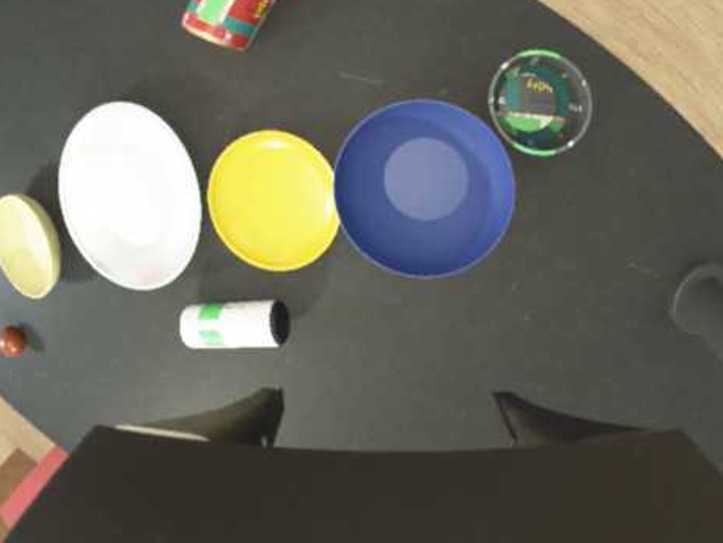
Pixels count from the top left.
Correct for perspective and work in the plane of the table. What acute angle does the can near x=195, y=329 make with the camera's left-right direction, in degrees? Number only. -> 9
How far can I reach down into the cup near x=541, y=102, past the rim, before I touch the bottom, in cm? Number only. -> 6.0
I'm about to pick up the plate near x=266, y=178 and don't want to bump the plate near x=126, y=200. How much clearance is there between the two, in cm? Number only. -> 1.0
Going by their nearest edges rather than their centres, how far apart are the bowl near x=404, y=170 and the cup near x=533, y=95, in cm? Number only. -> 0.5
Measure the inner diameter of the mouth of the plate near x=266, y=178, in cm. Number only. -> 14.4
